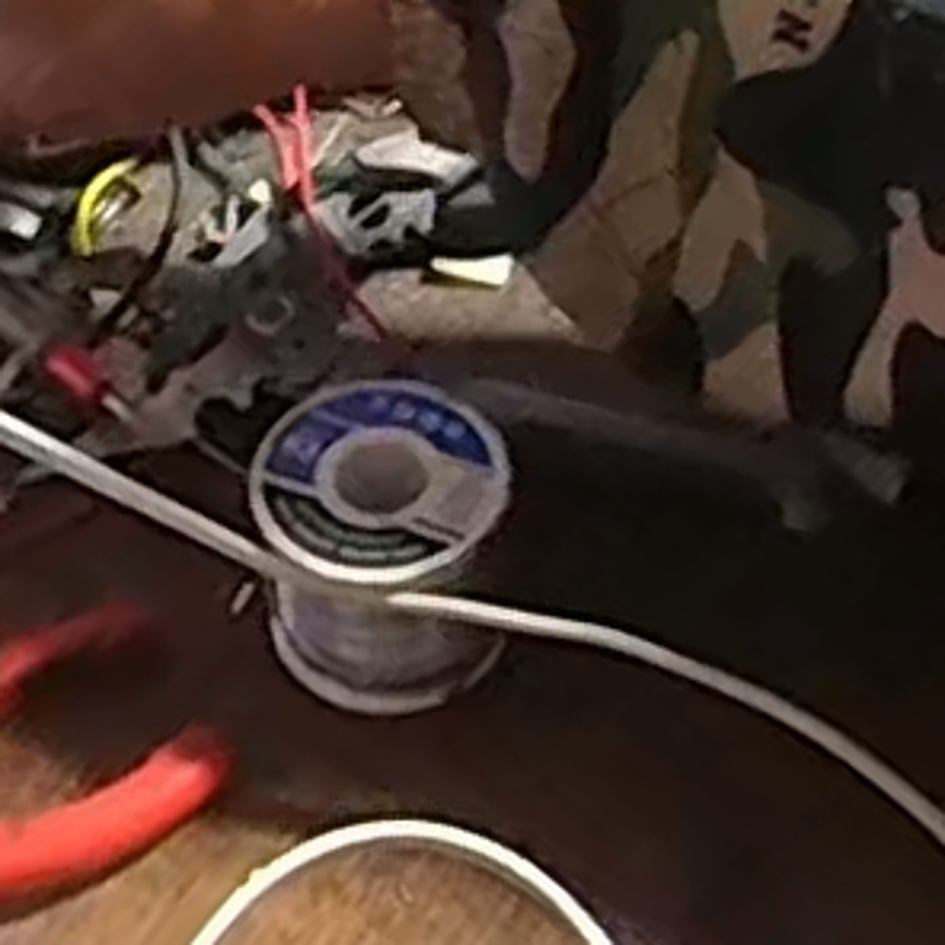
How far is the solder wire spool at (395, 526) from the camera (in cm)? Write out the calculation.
Edges: (378, 378), (378, 716)
True size ≈ 7.2 cm
Size in the image = 716 - 378 = 338 px
Focal length ≈ 1910 px
Depth = focal length * true size / size in the image = 1910 * 7.2 / 338 = 40.7 cm
